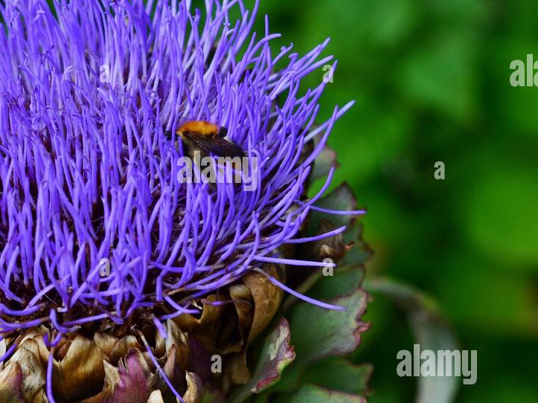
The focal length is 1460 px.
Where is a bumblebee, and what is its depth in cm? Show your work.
Position in the image: (207, 139)
Edges: (177, 128), (245, 155)
Span in the image = √((245 - 177)² + (155 - 128)²) = 73 px
Physical span ≈ 1.7 cm
Distance = focal length × physical span / span in the image = 1460 × 1.7 / 73 = 34.0 cm
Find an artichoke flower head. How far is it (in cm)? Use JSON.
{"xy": [82, 251], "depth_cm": 32.4}
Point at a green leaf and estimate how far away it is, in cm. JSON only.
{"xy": [427, 340], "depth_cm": 42.0}
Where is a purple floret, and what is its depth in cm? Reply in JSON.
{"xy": [80, 149], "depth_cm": 33.9}
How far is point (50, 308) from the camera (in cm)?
32.8
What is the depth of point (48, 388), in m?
0.322
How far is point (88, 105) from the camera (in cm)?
34.7
